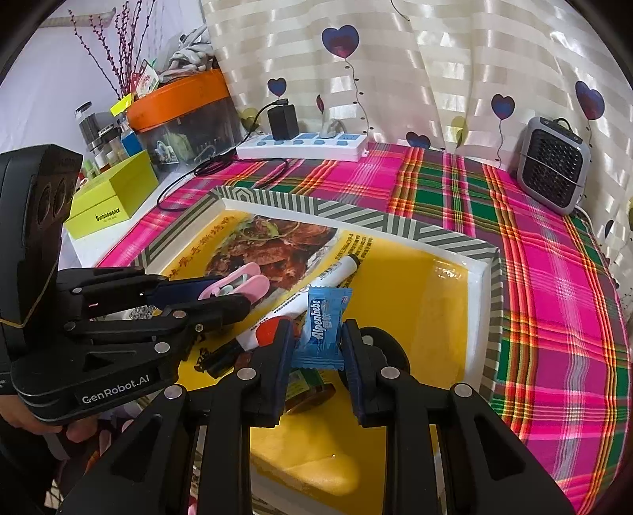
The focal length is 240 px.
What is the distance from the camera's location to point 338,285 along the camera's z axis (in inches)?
7.56

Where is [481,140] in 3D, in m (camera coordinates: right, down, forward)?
(0.284, -0.214, 0.303)

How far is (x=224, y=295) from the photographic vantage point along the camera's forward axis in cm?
13.9

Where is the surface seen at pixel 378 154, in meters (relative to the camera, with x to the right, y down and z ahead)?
(0.110, -0.192, 0.381)

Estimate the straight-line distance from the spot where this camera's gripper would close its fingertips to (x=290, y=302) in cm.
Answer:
4.5

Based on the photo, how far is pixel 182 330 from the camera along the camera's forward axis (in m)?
0.10

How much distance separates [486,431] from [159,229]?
1.342ft

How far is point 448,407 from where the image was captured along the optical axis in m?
0.06

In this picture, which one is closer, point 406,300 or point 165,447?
point 165,447

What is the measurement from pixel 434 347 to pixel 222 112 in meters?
0.60

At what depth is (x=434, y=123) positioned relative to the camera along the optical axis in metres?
0.33

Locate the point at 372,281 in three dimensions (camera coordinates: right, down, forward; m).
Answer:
(0.047, 0.013, 0.192)

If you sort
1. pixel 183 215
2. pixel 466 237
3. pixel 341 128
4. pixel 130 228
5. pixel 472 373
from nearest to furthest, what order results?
pixel 472 373, pixel 466 237, pixel 183 215, pixel 130 228, pixel 341 128

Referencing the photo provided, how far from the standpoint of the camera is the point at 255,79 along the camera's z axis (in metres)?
0.40

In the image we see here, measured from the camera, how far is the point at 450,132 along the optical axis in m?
0.33

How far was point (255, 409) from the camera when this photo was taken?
6.6cm

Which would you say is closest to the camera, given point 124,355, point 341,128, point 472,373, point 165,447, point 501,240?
point 165,447

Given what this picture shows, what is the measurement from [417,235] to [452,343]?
0.315ft

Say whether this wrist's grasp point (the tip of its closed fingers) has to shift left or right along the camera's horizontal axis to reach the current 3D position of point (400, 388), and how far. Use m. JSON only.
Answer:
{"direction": "right", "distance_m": 0.027}

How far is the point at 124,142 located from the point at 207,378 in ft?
1.88

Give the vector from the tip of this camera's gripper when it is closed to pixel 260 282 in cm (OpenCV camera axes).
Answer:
(-3.6, -2.6, 2.6)

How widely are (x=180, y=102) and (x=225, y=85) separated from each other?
115 mm

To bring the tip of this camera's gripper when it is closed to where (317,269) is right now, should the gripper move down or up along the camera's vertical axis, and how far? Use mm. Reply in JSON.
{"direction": "up", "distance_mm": 33}

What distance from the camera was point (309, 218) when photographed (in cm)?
25.0

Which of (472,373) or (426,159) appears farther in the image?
(426,159)

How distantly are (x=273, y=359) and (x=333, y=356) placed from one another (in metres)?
0.04

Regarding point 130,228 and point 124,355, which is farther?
point 130,228
